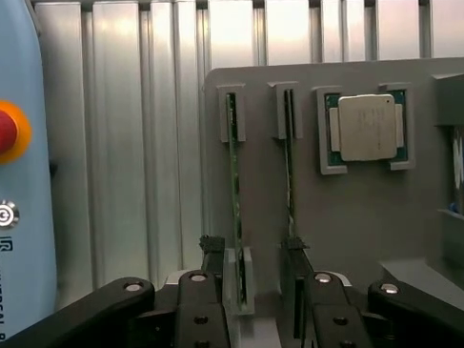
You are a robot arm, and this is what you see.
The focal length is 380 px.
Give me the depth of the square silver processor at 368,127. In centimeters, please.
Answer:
24.6
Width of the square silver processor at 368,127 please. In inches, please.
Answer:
1.5
